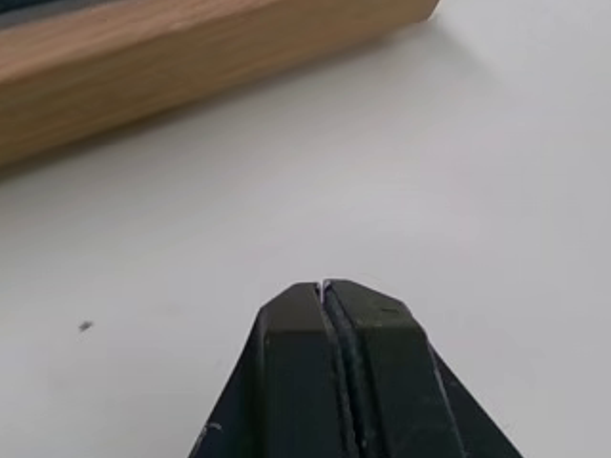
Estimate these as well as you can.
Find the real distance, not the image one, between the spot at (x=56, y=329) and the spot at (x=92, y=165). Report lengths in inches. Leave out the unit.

1.3

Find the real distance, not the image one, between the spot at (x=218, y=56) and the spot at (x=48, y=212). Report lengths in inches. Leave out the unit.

1.7

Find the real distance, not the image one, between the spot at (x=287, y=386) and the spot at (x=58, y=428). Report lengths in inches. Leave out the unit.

2.2

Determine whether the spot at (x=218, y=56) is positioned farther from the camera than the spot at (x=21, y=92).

Yes

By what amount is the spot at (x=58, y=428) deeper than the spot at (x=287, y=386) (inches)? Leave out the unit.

1.6

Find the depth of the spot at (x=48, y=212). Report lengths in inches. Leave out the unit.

5.1

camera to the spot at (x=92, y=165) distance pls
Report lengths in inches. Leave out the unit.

5.4

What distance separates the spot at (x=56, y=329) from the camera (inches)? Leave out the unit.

4.6

